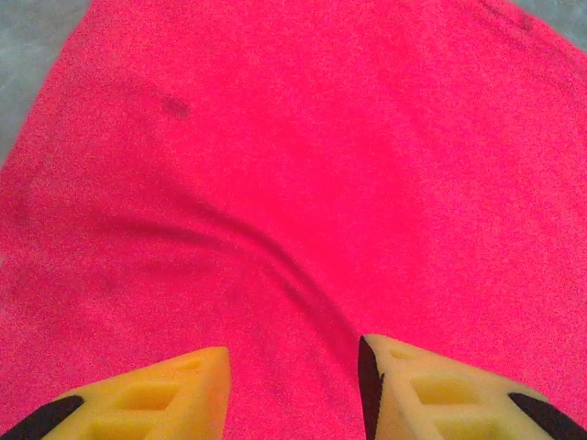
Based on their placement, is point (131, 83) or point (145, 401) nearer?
point (145, 401)

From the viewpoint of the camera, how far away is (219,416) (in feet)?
0.26

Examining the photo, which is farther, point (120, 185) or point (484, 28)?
point (484, 28)

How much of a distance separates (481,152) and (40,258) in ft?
0.75

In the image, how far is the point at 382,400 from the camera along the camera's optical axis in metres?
0.07

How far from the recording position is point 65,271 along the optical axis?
158mm

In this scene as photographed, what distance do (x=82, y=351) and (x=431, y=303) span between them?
17.8 centimetres

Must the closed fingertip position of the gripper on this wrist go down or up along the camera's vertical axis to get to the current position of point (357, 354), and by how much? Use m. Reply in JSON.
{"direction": "down", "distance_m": 0.036}

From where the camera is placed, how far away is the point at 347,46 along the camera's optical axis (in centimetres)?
18.4

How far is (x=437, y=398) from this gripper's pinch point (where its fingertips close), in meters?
0.04

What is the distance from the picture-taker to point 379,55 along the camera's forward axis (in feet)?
0.62

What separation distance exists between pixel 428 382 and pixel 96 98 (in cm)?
16.8

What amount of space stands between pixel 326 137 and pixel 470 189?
9.0 cm

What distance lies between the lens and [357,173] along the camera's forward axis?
0.616 ft

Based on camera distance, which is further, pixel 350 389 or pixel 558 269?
pixel 558 269

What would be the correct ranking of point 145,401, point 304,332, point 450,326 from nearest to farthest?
1. point 145,401
2. point 304,332
3. point 450,326

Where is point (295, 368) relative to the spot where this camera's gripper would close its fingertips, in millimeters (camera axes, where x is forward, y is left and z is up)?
(90, -2, -40)

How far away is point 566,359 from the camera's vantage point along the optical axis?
225 mm

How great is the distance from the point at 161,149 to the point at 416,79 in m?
0.14

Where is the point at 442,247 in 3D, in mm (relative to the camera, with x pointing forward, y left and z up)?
(202, -86, -15)

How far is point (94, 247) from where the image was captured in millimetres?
161

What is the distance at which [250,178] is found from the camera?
17.6cm

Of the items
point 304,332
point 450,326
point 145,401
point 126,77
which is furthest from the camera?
point 450,326

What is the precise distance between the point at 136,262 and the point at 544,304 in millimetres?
236

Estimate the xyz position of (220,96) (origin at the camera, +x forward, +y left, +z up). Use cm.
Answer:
(17.2, 3.3, 5.9)

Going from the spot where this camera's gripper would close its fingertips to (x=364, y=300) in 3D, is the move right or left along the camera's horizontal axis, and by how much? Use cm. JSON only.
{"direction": "right", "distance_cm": 3.9}

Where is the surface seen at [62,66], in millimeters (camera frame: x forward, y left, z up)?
(156, 99, 68)
